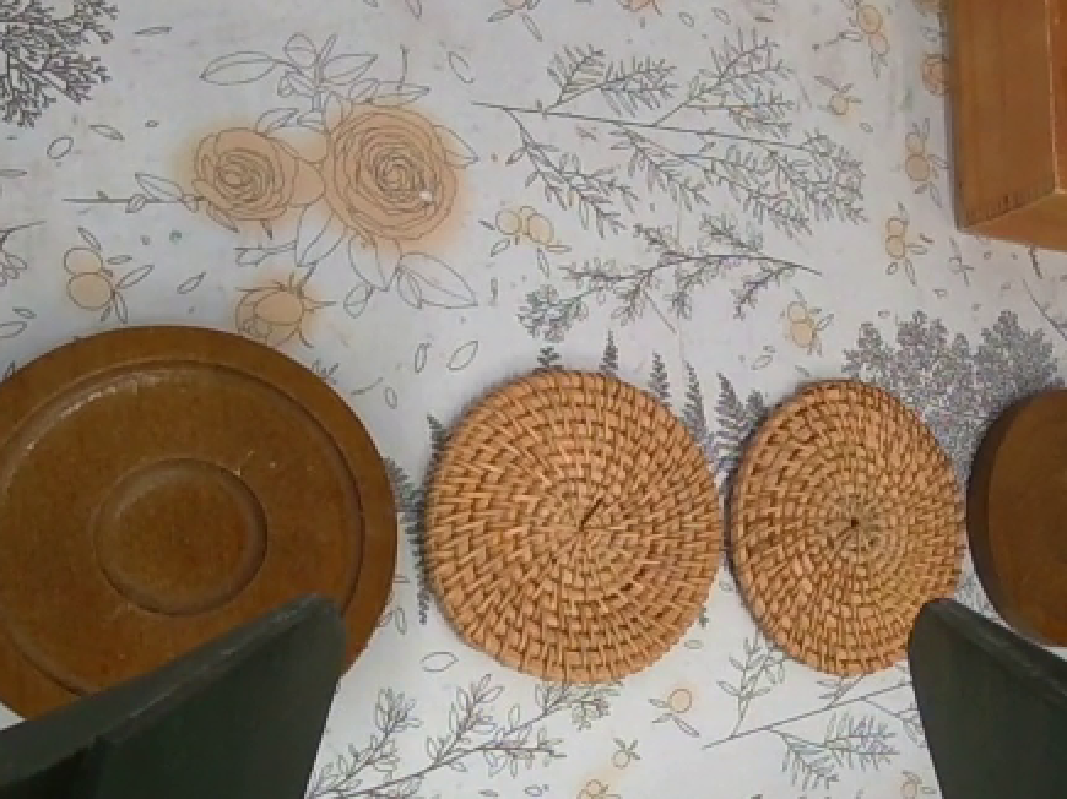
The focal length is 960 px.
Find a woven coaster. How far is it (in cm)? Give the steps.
Pixel: (572, 540)
Opposite edges: (572, 373), (572, 680)
Size in the image = 680 - 373 = 307 px
True size ≈ 9.5 cm
Depth = focal length * true size / size in the image = 960 * 9.5 / 307 = 29.7 cm
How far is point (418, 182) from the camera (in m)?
0.286
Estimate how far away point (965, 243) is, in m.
0.391
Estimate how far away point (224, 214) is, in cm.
26.0
